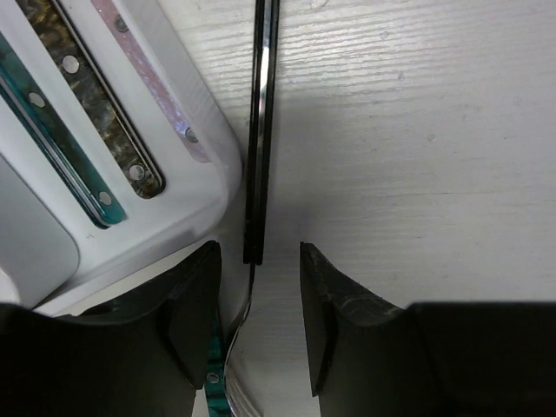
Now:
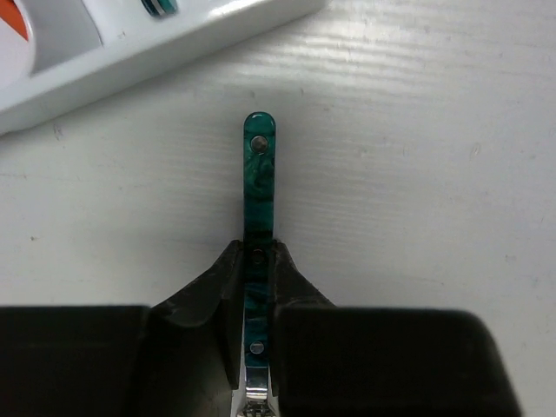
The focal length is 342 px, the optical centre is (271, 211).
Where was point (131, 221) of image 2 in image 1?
hidden
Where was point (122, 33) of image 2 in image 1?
[90, 237]
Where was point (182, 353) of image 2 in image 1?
on the gripper
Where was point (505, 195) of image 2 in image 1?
hidden
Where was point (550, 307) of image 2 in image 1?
hidden
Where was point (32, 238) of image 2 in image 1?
hidden
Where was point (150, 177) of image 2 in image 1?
hidden
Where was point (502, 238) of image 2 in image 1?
hidden
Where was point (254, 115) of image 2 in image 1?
hidden
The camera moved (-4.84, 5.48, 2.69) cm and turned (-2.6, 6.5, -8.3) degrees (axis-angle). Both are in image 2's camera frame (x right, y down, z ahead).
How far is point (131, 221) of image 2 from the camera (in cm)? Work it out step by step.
Match in image 1: hidden, so can't triangulate
Estimated depth: about 14.7 cm
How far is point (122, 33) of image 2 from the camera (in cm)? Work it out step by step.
Match in image 1: (90, 237)
Lens distortion: small
Without the rotation = (90, 237) rotated by (2.6, -6.5, 8.3) degrees = (36, 192)
Shift in y = 192 - 33 = 159 px
Pixels from centre = 192 - 211 = -19 px
Depth = (focal length * move down - pixels from centre * move ahead) / shift = (342 * 5.48 - (-19) * 2.69) / 159 = (1874.16 - (-51.11)) / 159 = 1925.27 / 159 = 12.1 cm
